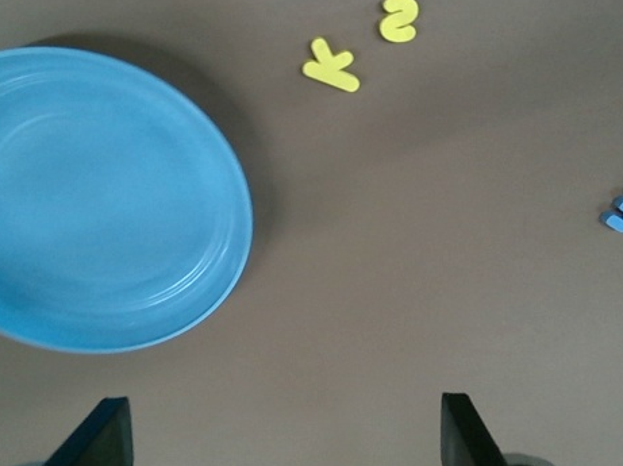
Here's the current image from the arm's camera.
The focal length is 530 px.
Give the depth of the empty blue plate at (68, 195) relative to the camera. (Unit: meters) Estimated at 0.315 meters.
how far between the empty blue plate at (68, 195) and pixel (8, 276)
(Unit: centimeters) Best guess: 7.1 centimeters.
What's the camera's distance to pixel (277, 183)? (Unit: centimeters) Looks like 33.1 centimeters.
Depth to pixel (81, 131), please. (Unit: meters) I'd estimate 0.295 meters.
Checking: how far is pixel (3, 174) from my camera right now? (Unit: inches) About 12.0 inches from the camera.
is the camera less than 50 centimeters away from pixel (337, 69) yes
